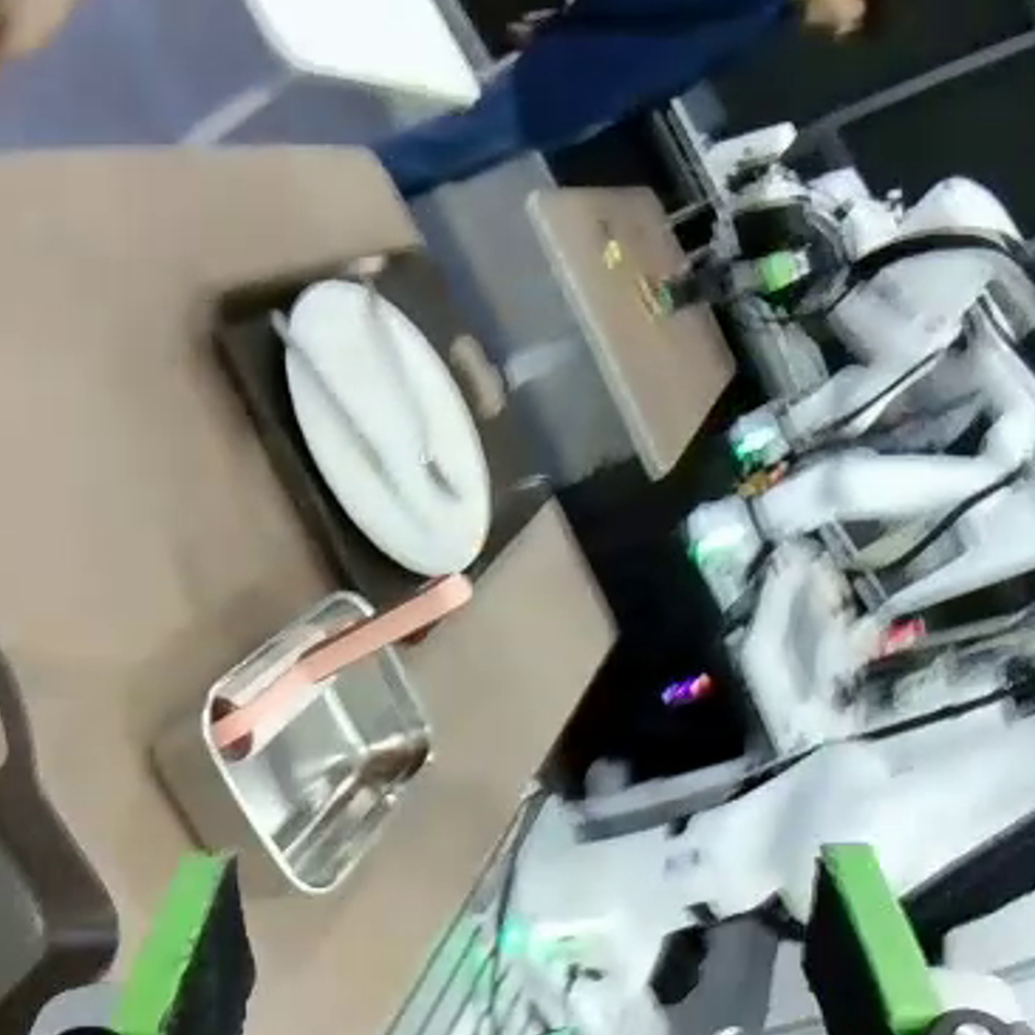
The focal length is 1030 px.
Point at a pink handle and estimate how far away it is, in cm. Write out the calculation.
Location: (244, 728)
Opposite edges: (213, 741), (462, 575)
Size in pixels = sqrt((462 - 213)**2 + (741 - 575)**2) = 299 px
True size ~ 15.7 cm
Distance from the camera = focal length * true size / size in pixels = 1030 * 15.7 / 299 = 54.1 cm
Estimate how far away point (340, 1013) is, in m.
0.569
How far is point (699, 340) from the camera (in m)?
2.542
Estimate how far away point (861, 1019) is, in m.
0.113
